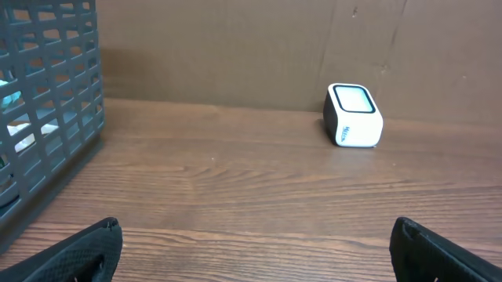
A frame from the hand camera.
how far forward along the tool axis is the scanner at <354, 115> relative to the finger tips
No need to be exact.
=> 37 centimetres
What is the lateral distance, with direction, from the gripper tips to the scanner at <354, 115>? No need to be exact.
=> right 19 centimetres
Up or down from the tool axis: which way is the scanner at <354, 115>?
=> down
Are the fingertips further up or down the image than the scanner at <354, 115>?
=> down
